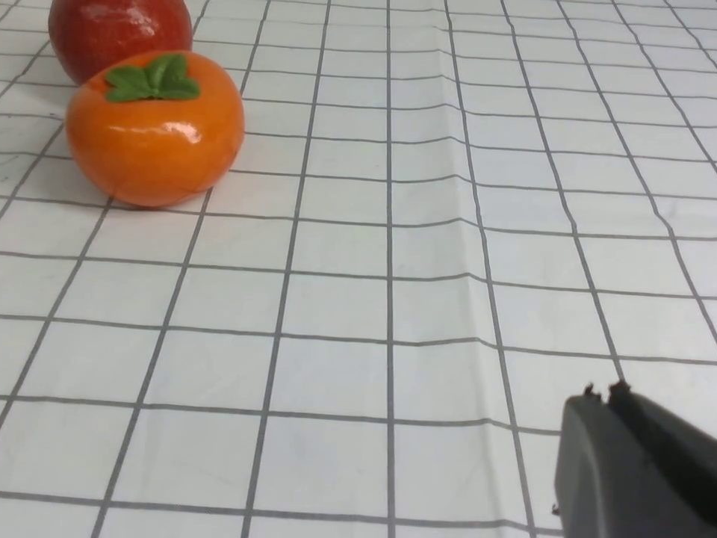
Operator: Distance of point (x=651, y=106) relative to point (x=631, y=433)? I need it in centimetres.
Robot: Just about 40.3 cm.
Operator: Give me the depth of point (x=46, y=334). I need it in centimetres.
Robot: Depth: 27.5 cm.
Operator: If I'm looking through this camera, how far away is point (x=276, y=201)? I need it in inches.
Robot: I'd say 13.9 in.
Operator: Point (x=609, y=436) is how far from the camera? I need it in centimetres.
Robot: About 9.6 cm.
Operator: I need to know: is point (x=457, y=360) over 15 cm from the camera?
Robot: Yes
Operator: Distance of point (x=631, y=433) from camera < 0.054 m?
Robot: No
